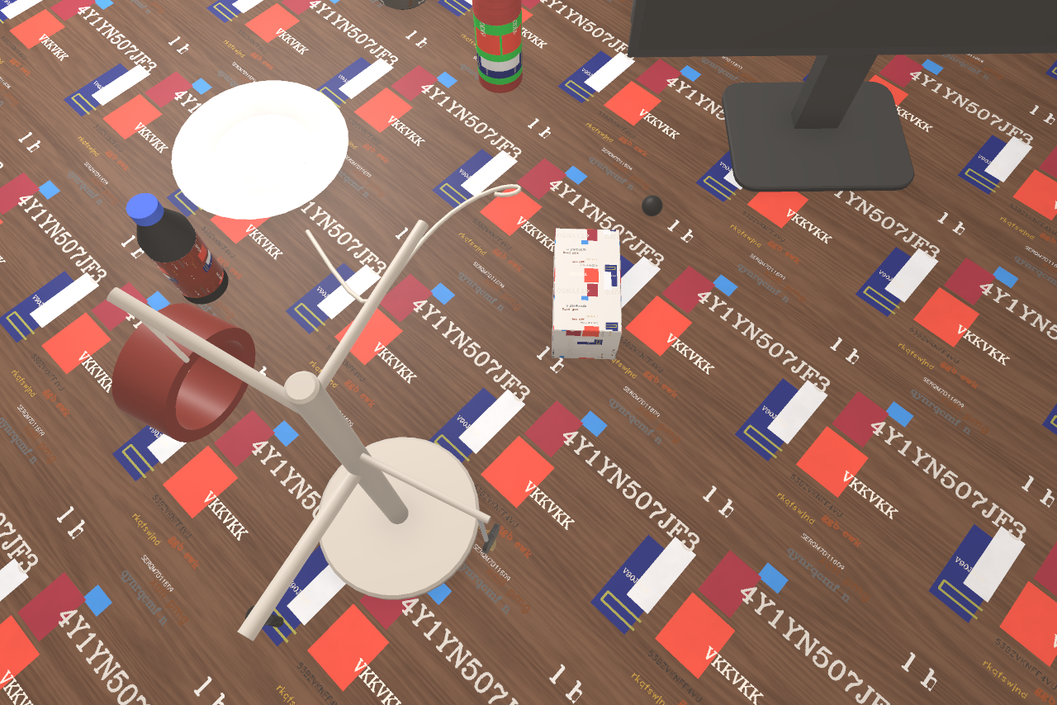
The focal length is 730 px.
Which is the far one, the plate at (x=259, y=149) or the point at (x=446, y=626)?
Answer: plate at (x=259, y=149)
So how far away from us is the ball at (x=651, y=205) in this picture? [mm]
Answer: 863
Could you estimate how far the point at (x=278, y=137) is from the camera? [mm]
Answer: 931
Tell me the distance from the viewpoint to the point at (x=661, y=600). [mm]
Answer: 701
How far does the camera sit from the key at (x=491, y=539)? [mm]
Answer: 599
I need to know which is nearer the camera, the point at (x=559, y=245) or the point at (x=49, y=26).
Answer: point at (x=559, y=245)
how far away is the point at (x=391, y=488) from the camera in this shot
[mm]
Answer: 632
